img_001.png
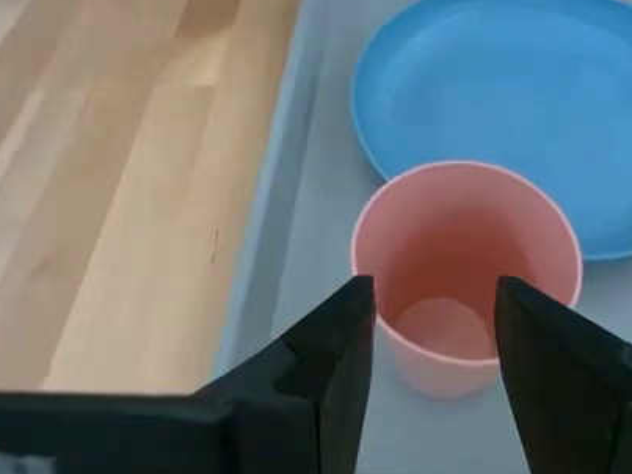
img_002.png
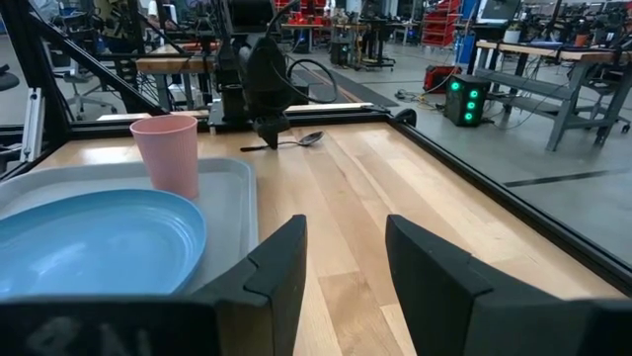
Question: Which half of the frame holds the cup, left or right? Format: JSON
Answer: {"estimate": "left"}

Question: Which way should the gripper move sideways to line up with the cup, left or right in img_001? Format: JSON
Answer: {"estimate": "right"}

